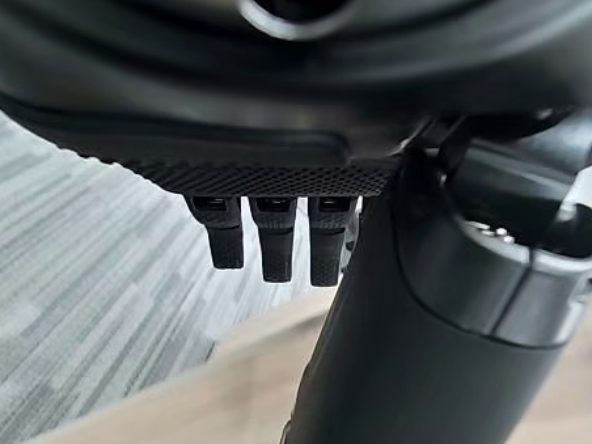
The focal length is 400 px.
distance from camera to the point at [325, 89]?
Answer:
Approx. 2.0 inches
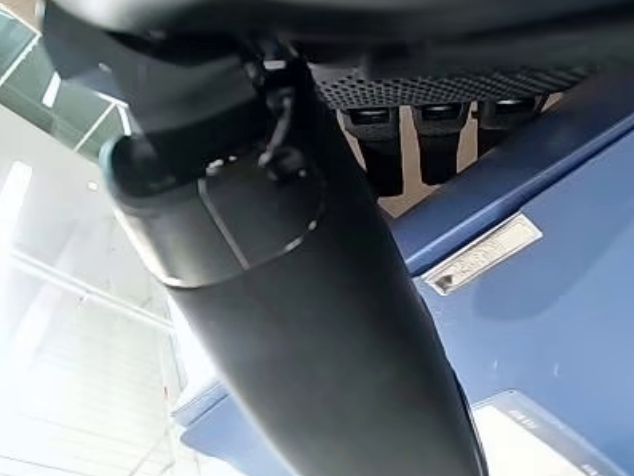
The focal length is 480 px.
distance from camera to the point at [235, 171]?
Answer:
Approx. 2.5 inches
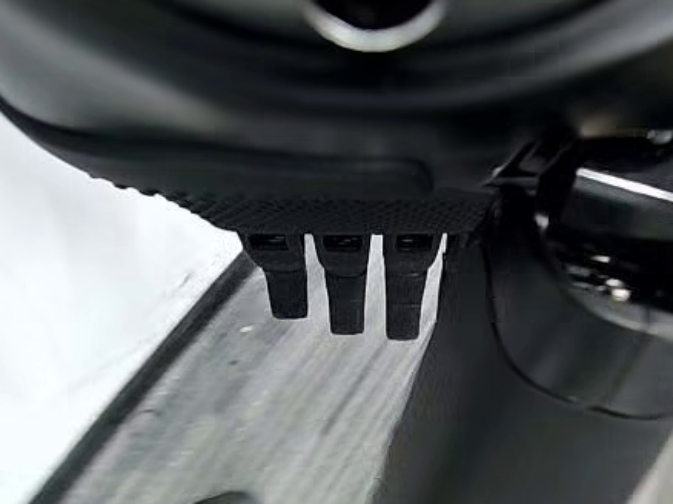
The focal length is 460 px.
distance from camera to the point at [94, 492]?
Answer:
Approx. 21.8 inches
